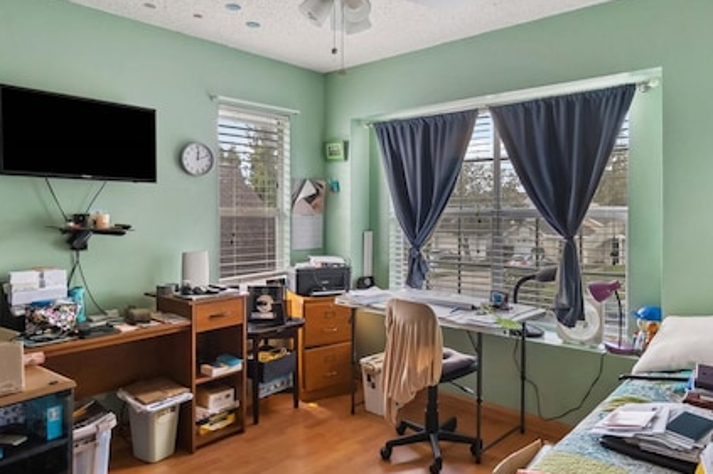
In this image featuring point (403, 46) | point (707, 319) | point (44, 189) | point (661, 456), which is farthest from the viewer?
point (403, 46)

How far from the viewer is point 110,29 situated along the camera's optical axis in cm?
310

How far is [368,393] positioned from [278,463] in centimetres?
84

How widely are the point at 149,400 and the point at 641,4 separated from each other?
11.7 ft

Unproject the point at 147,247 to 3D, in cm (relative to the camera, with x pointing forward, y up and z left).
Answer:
(329, -6, 135)

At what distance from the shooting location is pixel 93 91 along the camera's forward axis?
305cm

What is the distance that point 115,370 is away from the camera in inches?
122

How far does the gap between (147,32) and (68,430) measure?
2.45 metres

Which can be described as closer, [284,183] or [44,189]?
[44,189]

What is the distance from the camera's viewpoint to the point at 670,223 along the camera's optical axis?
240 cm

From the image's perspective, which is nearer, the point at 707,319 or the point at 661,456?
the point at 661,456

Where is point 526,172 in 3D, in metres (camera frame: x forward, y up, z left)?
(3.09, 0.44, -1.17)

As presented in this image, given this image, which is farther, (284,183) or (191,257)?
(284,183)

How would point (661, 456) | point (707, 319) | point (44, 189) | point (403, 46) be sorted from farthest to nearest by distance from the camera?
point (403, 46)
point (44, 189)
point (707, 319)
point (661, 456)

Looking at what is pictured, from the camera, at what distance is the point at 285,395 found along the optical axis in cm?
377

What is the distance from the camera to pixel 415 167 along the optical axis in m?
3.76

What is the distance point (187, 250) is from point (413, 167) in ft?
5.88

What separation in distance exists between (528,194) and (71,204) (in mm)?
2846

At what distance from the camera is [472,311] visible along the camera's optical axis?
10.2 ft

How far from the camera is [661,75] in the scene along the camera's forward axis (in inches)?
96.8

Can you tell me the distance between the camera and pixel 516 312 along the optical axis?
3003 mm

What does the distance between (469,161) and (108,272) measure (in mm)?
2577

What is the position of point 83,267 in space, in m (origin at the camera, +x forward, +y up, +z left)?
(3.04, -0.18, 1.61)
